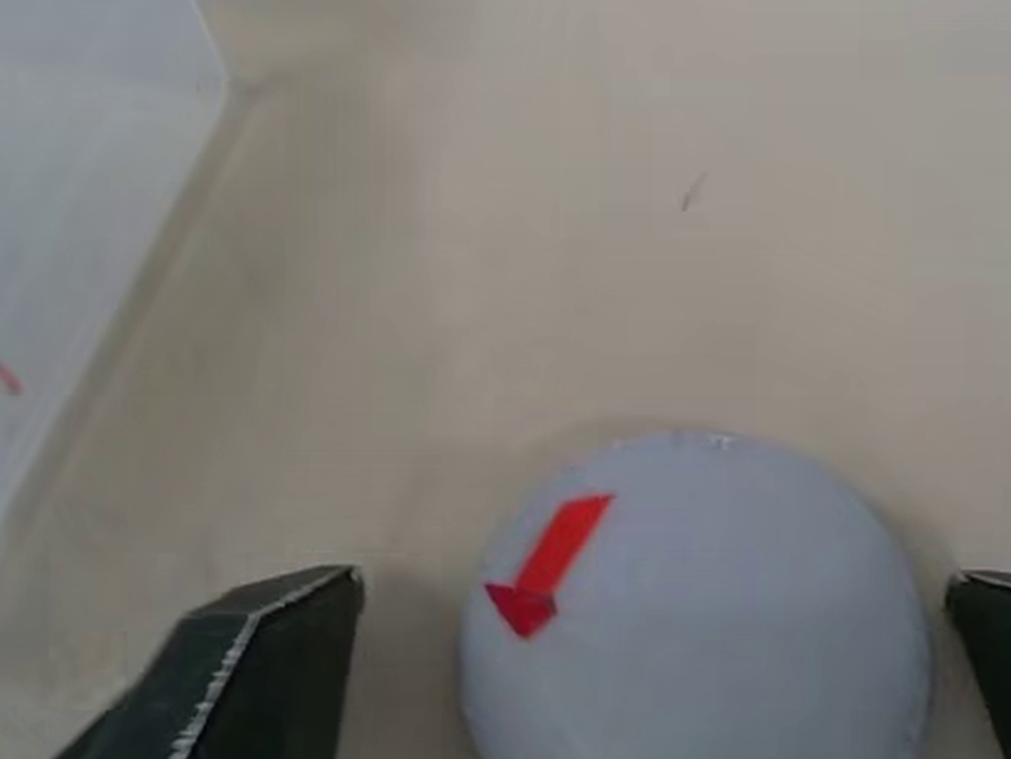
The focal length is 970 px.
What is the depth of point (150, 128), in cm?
14.1
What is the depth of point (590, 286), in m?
0.130
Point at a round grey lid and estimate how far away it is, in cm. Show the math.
Pixel: (700, 649)
Endpoints: (462, 665), (928, 665)
Apparent span = 928 - 462 = 466 px
True span ≈ 4.5 cm
Depth = focal length · true span / apparent span = 970 · 4.5 / 466 = 9.4 cm
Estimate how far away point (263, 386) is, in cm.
12.5
